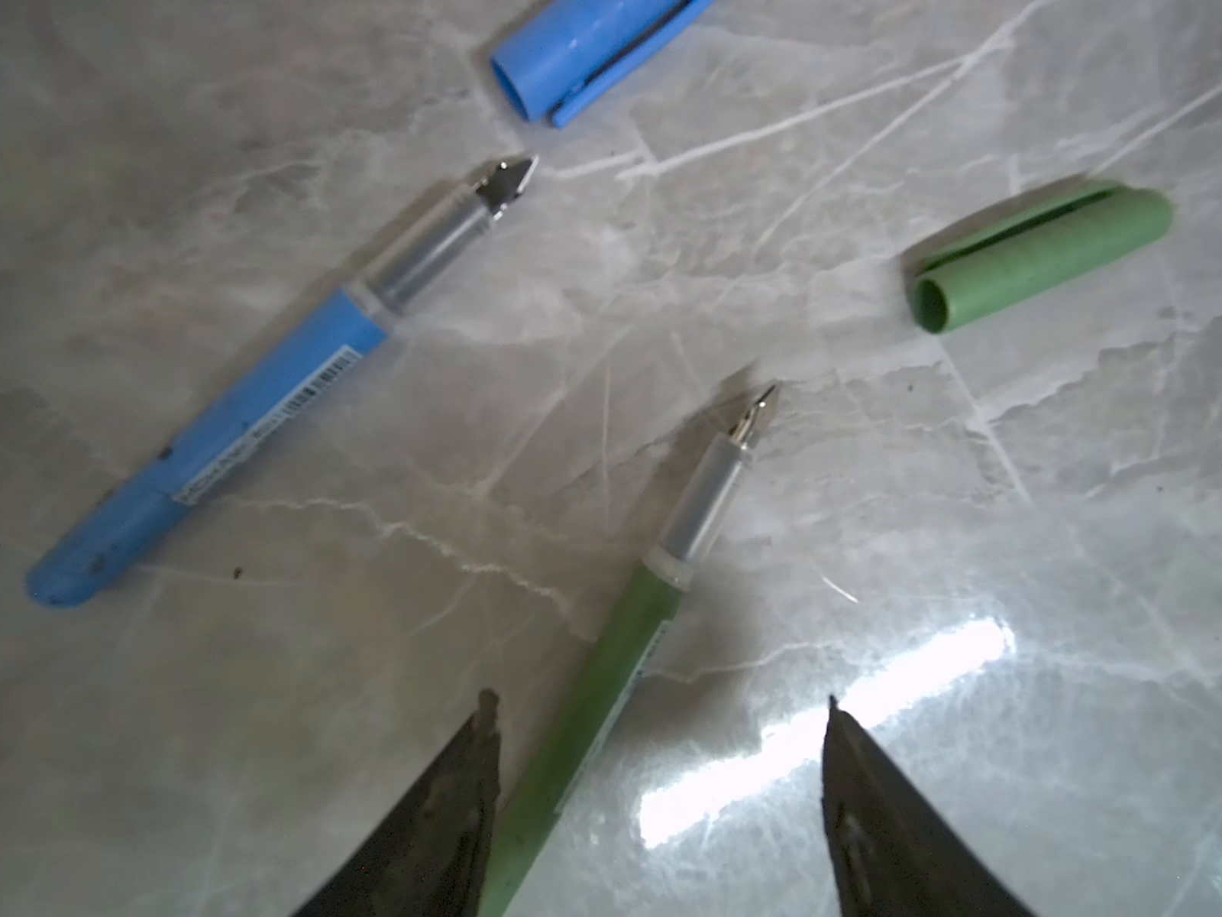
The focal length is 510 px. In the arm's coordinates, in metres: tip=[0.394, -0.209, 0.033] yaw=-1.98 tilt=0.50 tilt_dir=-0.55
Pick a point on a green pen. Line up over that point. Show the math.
Green pen: at (644, 604)
Where the gripper would land: (653, 696)
Gap right in the image ≈ -0.002 m
Gap up in the image ≈ 0.021 m
Image right, in the arm's axes = (cos(yaw), sin(yaw)) = (cos(-1.98), sin(-1.98)) = (-0.398, -0.917)
Image up, in the arm's axes = (-sin(yaw), cos(yaw)) = (0.917, -0.398)
Move = gap right × image right + gap up × image up = -0.002 × (-0.398, -0.917) + 0.021 × (0.917, -0.398) = (0.020, -0.007) m
Target = tip + move = (0.394, -0.209) + (0.020, -0.007) = (0.414, -0.216) m
Distance to move = √(0.020² + (-0.007)²) = 0.021 m
Lined up before the move (within 0.02 m)? 0.021 ≥ 0.02, so no
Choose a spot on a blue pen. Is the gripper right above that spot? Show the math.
Blue pen: at (207, 444)
Where the gripper would land: (653, 696)
Gap right in the image ≈ -0.086 m
Gap up in the image ≈ 0.052 m
Image right, in the arm's axes = (cos(yaw), sin(yaw)) = (cos(-1.98), sin(-1.98)) = (-0.398, -0.917)
Image up, in the arm's axes = (-sin(yaw), cos(yaw)) = (0.917, -0.398)
Move = gap right × image right + gap up × image up = -0.086 × (-0.398, -0.917) + 0.052 × (0.917, -0.398) = (0.082, 0.058) m
Target = tip + move = (0.394, -0.209) + (0.082, 0.058) = (0.476, -0.151) m
Distance to move = √(0.082² + 0.058²) = 0.100 m
Lined up (within 0.02 m)? 0.100 ≥ 0.02, so no
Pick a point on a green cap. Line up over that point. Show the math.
Green cap: at (1042, 262)
Where the gripper would land: (653, 696)
Gap right in the image ≈ 0.084 m
Gap up in the image ≈ 0.089 m
Image right, in the arm's axes = (cos(yaw), sin(yaw)) = (cos(-1.98), sin(-1.98)) = (-0.398, -0.917)
Image up, in the arm's axes = (-sin(yaw), cos(yaw)) = (0.917, -0.398)
Move = gap right × image right + gap up × image up = 0.084 × (-0.398, -0.917) + 0.089 × (0.917, -0.398) = (0.048, -0.112) m
Target = tip + move = (0.394, -0.209) + (0.048, -0.112) = (0.442, -0.321) m
Distance to move = √(0.048² + (-0.112)²) = 0.122 m
Lined up before the move (within 0.02 m)? 0.122 ≥ 0.02, so no
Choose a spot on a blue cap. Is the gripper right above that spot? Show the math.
Blue cap: at (589, 48)
Where the gripper would land: (653, 696)
Gap right in the image ≈ -0.014 m
Gap up in the image ≈ 0.126 m
Image right, in the arm's axes = (cos(yaw), sin(yaw)) = (cos(-1.98), sin(-1.98)) = (-0.398, -0.917)
Image up, in the arm's axes = (-sin(yaw), cos(yaw)) = (0.917, -0.398)
Move = gap right × image right + gap up × image up = -0.014 × (-0.398, -0.917) + 0.126 × (0.917, -0.398) = (0.121, -0.037) m
Target = tip + move = (0.394, -0.209) + (0.121, -0.037) = (0.515, -0.246) m
Distance to move = √(0.121² + (-0.037)²) = 0.127 m
Lined up (within 0.02 m)? 0.127 ≥ 0.02, so no
